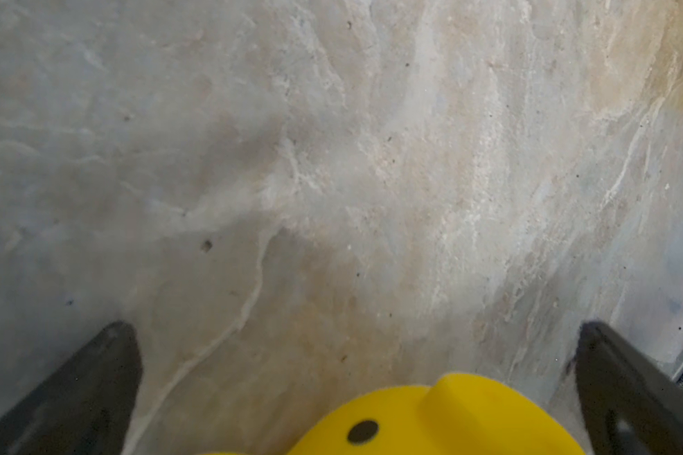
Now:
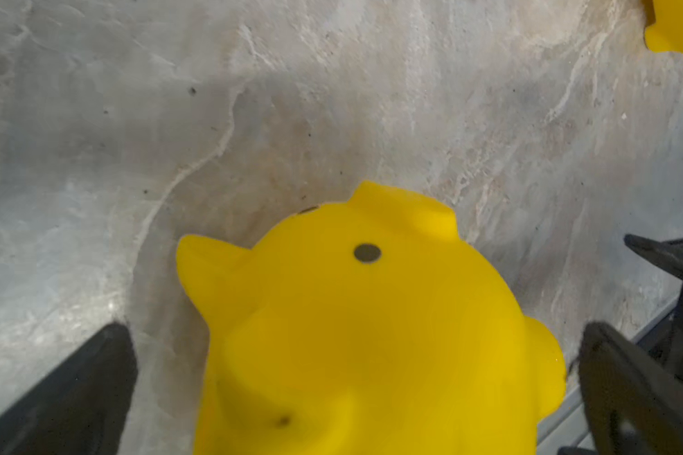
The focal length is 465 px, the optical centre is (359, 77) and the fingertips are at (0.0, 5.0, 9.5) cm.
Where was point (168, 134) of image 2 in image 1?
[167, 315]
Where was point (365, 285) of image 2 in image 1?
out of view
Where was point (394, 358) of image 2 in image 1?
out of view
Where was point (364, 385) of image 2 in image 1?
out of view
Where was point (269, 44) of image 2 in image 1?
[318, 160]
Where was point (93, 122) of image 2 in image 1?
[48, 323]
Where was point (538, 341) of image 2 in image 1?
out of view
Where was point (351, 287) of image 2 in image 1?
out of view
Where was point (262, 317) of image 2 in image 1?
out of view
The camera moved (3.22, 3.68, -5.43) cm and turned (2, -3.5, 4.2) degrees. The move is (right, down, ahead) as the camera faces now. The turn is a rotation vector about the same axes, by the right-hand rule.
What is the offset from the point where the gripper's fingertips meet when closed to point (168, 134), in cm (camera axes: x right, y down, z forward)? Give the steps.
In image 1: (167, 315)
Lens distortion: small
With the camera's turn undone = (167, 315) rotated by (-2, 3.5, -4.2) degrees = (214, 343)
Disparity in y = 343 - 134 = 209 px
Pixels from centre = 343 - 77 = 266 px
Depth = (focal length · move down - pixels from centre · move ahead) / disparity = (465 · 3.68 - 266 · (-5.43)) / 209 = (1711.2 - (-1444.38)) / 209 = 3155.58 / 209 = 15.1 cm
Right of the camera ≈ -6.2 cm
Down from the camera ≈ 1.7 cm
From the fingertips = (right, down, depth) - fingertips = (-6.2, 1.7, 15.1) - (0.0, 5.0, 9.5) = (-6.2, -3.3, 5.6) cm
Would closing now pinch that exact spot? no
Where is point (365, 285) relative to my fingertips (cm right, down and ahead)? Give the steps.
In image 1: out of view, so can't triangulate
Depth ≈ 11.8 cm
Right of the camera ≈ 0.2 cm
Down from the camera ≈ 5.0 cm
From the fingertips = (right, down, depth) - fingertips = (0.2, 5.0, 11.8) - (0.0, 5.0, 9.5) = (0.2, 0.0, 2.3) cm
Would closing now pinch that exact spot? no
